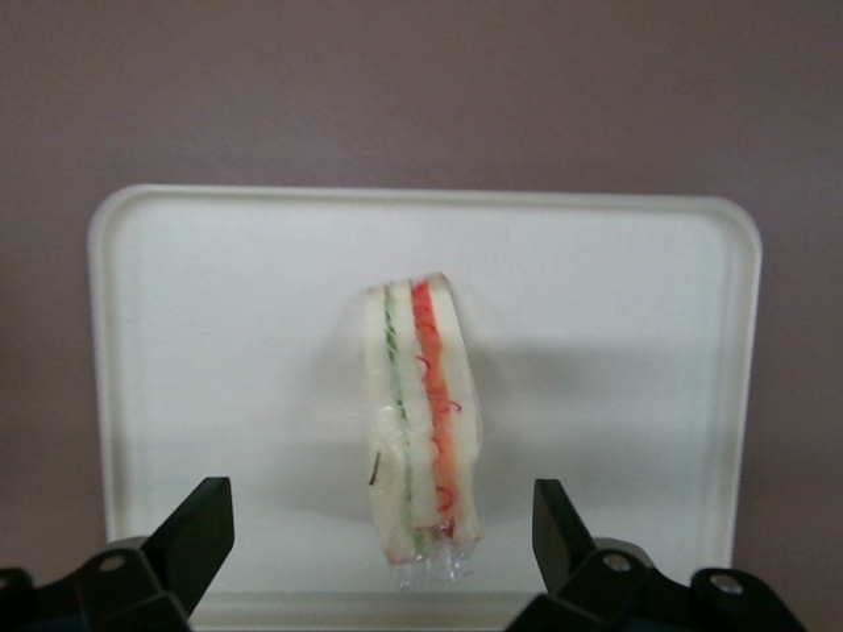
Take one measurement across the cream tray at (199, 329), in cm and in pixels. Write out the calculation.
Actual size ≈ 39.1 cm
Edges: (99, 406), (744, 412)
Apparent size = √((744 - 99)² + (412 - 406)²) = 645 px
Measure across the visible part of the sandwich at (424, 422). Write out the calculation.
Actual size ≈ 5.5 cm
Edges: (367, 426), (479, 420)
Apparent size = √((479 - 367)² + (426 - 420)²) = 112 px
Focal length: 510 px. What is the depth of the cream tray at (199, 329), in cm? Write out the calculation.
Depth = focal length · actual size / apparent size = 510 · 39.1 / 645 = 30.9 cm
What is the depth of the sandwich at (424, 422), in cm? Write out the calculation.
Depth = focal length · actual size / apparent size = 510 · 5.5 / 112 = 25.0 cm
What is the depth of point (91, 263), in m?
0.293
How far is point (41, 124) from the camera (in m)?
0.284
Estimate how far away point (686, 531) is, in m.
0.322
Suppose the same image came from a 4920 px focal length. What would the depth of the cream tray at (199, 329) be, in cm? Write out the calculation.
Depth = focal length · actual size / apparent size = 4920 · 39.1 / 645 = 298.3 cm
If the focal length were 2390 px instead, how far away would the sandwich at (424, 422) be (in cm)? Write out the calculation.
Depth = focal length · actual size / apparent size = 2390 · 5.5 / 112 = 117.4 cm
